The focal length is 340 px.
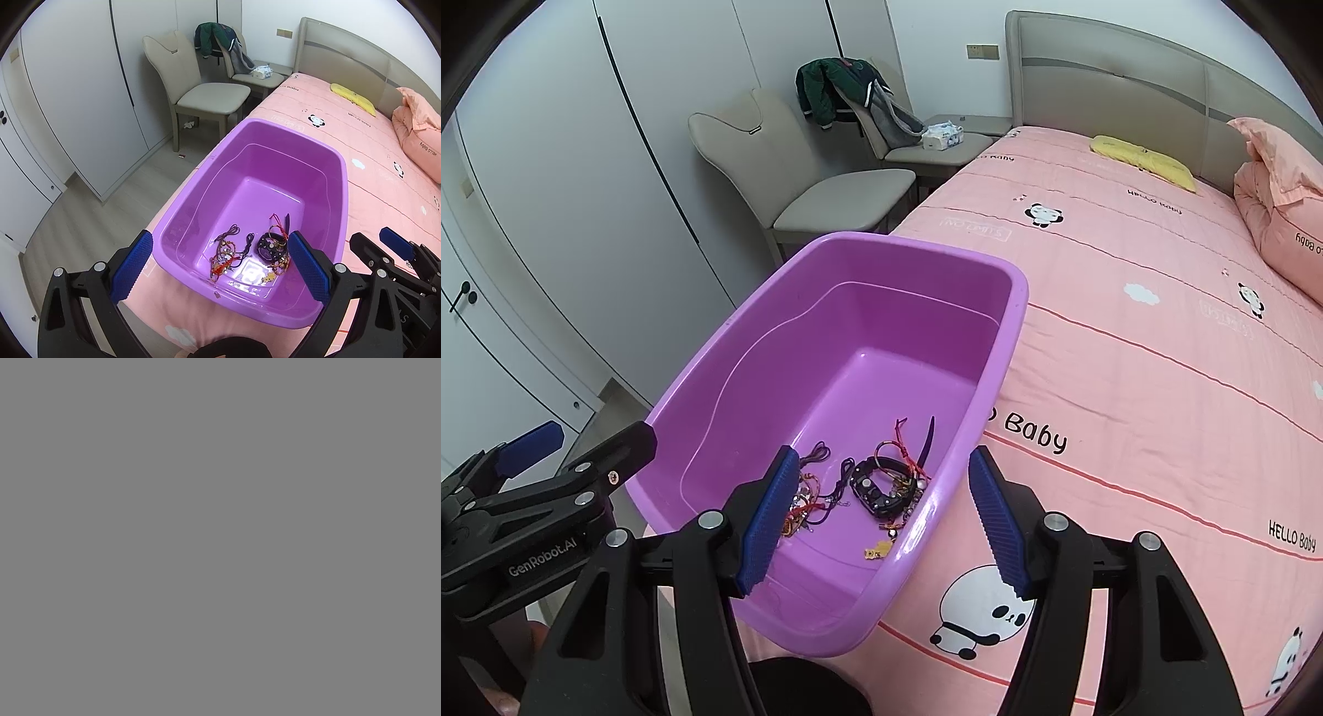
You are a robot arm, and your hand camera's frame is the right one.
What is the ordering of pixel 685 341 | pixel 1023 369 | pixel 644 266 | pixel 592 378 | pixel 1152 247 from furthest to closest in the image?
pixel 592 378 → pixel 685 341 → pixel 644 266 → pixel 1152 247 → pixel 1023 369

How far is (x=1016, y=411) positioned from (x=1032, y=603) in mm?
231

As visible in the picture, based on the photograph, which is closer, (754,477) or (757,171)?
(754,477)

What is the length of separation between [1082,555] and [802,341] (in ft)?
1.235

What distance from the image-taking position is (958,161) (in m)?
1.021

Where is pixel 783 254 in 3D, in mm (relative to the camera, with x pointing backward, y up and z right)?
(-1094, 420, -352)

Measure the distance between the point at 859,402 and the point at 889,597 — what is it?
12.12 inches

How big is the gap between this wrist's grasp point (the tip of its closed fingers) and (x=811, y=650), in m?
0.118

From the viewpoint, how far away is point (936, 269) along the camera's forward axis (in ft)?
1.114

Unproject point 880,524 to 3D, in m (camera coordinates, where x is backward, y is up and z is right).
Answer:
(-0.340, -0.161, -0.004)

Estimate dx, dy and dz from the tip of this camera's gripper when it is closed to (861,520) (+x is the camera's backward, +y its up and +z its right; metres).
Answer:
(-0.225, -0.125, -0.027)

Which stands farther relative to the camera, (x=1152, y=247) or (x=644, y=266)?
(x=644, y=266)

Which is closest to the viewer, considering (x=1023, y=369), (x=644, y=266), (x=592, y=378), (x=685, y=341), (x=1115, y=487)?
(x=1115, y=487)

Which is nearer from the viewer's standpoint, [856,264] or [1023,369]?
[856,264]

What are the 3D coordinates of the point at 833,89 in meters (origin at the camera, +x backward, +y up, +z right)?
(-0.937, 1.092, -0.196)

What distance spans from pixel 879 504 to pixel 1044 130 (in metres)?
1.639

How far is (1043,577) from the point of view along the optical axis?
0.210ft

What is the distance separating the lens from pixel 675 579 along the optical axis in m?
0.056

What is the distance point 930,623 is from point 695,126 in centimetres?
121.0

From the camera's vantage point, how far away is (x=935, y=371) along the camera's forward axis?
0.451m

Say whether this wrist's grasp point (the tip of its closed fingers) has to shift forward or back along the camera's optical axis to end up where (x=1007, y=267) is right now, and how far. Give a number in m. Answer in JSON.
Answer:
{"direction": "forward", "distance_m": 0.162}

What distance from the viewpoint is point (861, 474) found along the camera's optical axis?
1.134 feet

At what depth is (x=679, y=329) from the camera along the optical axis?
1.061 m

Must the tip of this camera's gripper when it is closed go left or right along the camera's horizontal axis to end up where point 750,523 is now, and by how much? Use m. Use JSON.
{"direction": "left", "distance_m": 0.038}

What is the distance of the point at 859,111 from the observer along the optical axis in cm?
101.4

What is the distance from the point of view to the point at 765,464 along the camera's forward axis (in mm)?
393

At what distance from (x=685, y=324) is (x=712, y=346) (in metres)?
0.972
